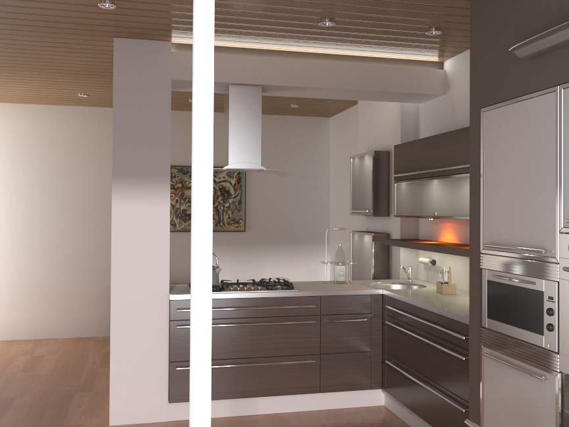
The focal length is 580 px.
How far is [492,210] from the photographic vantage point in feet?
9.80

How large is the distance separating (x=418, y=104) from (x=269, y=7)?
2104 mm

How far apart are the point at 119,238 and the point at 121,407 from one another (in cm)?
118

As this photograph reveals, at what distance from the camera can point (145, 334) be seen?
13.4 ft

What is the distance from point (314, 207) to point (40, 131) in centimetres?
341

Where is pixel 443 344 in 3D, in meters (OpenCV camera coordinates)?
(0.96, 0.79, 3.53)

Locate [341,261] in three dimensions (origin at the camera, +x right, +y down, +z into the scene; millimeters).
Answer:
(461, 389, 4720)

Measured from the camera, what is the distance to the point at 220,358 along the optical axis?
13.6 ft

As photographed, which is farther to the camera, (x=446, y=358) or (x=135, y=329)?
(x=135, y=329)

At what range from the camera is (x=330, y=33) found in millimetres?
3916

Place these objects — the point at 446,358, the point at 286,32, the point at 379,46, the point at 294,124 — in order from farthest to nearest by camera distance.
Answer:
the point at 294,124, the point at 379,46, the point at 286,32, the point at 446,358

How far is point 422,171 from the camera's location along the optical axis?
4.26 m

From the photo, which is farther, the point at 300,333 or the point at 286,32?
the point at 300,333

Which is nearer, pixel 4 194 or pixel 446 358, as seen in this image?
pixel 446 358

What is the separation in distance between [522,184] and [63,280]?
5.51 m

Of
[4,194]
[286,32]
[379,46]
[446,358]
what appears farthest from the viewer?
[4,194]

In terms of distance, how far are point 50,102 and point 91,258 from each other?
1845mm

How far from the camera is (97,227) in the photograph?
681 centimetres

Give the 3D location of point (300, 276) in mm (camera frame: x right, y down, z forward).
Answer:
(199, 794, 7404)

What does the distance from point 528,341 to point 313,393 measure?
207cm

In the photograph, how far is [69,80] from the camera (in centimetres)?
541

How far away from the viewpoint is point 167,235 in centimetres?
412

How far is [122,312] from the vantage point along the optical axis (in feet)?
13.3
